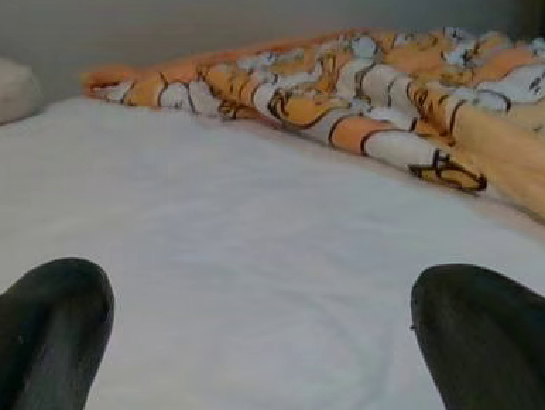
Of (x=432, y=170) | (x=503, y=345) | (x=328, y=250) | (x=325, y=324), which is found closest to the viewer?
(x=503, y=345)

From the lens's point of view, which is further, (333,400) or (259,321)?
(259,321)

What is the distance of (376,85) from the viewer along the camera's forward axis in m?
0.851

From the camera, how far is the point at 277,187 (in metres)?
0.651

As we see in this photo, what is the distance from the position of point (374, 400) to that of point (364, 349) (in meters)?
0.043

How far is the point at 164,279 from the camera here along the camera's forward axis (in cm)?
48.5

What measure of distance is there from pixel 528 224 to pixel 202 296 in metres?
0.279

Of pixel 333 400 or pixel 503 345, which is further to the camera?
pixel 333 400

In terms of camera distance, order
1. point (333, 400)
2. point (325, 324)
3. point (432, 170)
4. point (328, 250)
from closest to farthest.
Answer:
1. point (333, 400)
2. point (325, 324)
3. point (328, 250)
4. point (432, 170)

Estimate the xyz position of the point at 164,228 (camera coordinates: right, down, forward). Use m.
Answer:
(-0.110, 0.025, 0.582)

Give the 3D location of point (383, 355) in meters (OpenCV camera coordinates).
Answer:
(0.071, 0.098, 0.375)

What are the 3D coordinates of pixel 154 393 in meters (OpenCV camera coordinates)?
(-0.074, 0.119, 0.352)

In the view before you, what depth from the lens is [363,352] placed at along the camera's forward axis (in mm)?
377

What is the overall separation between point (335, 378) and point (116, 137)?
0.676 meters

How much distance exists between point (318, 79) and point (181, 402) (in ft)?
2.629

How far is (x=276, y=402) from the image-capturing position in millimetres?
341

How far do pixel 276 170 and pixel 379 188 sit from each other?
14.4cm

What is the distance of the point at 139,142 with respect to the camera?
888 millimetres

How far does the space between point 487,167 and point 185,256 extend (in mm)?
290

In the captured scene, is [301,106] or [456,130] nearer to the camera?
[456,130]

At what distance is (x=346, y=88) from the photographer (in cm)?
95.8

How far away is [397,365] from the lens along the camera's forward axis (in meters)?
0.367

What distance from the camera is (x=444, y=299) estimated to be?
3.85 inches
